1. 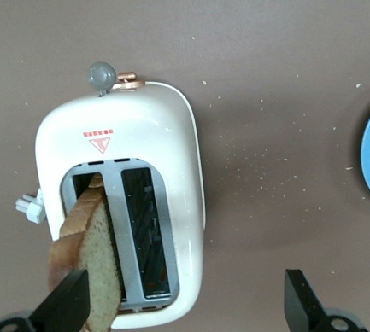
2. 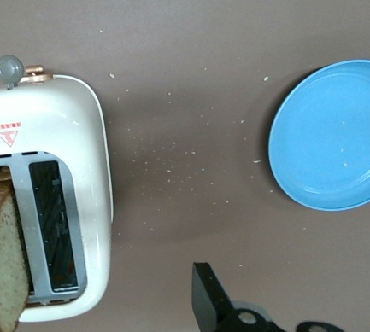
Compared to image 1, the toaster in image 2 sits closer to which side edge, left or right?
Left
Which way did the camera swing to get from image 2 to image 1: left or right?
Left
